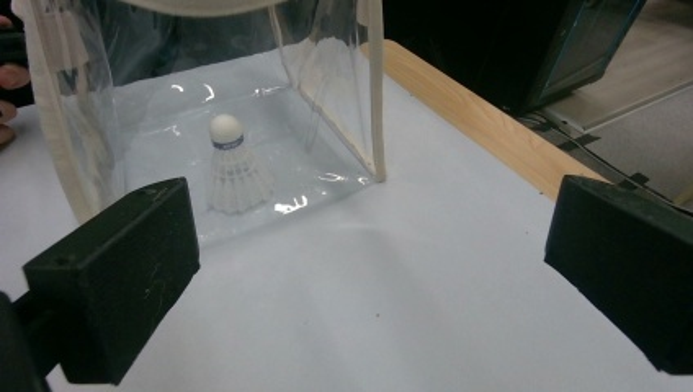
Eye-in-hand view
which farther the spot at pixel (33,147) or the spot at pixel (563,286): the spot at pixel (33,147)
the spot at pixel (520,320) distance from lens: 250 mm
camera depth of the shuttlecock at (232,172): 348 mm
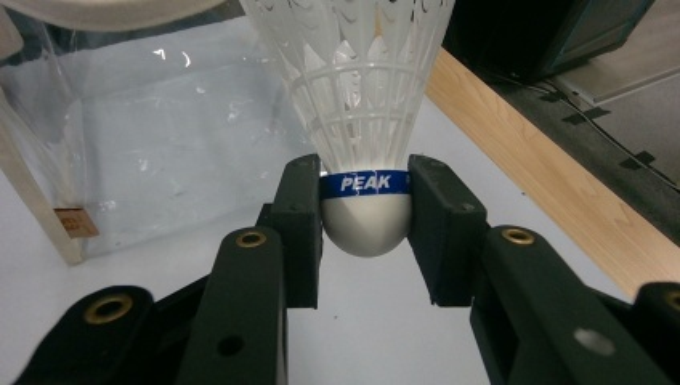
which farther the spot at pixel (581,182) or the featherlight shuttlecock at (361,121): the spot at pixel (581,182)
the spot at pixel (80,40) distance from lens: 398 mm
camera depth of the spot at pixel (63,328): 51 mm
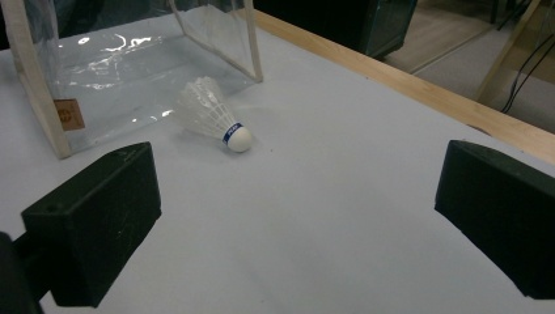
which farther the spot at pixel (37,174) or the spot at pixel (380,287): the spot at pixel (37,174)
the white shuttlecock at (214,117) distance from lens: 278 mm
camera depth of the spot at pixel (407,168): 281 mm
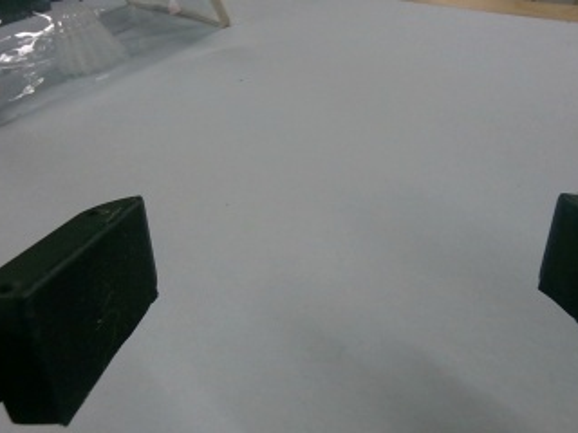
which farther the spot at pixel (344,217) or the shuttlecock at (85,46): the shuttlecock at (85,46)
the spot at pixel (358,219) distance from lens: 186 mm
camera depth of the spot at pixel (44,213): 234 mm
